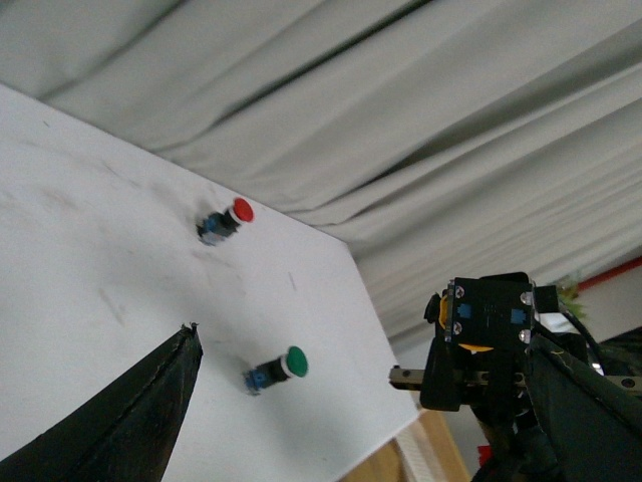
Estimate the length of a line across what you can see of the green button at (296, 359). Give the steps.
Actual span ~ 3.5 cm
Endpoints: (296, 346), (296, 376)
Apparent span = 376 - 346 = 30 px
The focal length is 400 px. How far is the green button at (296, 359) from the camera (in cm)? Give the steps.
Distance from the camera = focal length * actual span / apparent span = 400 * 3.5 / 30 = 46.7 cm
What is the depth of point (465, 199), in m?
0.984
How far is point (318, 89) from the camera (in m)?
0.507
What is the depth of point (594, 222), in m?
1.250
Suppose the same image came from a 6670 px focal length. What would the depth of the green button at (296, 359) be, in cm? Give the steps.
Distance from the camera = focal length * actual span / apparent span = 6670 * 3.5 / 30 = 778.2 cm
